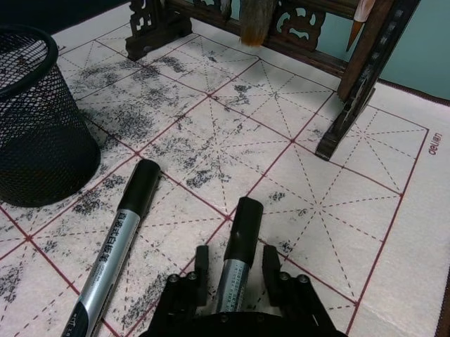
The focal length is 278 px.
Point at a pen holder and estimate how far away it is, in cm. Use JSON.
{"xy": [35, 126], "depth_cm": 17.1}
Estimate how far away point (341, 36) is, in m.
0.315
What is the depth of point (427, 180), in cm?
23.4
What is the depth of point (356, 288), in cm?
17.9
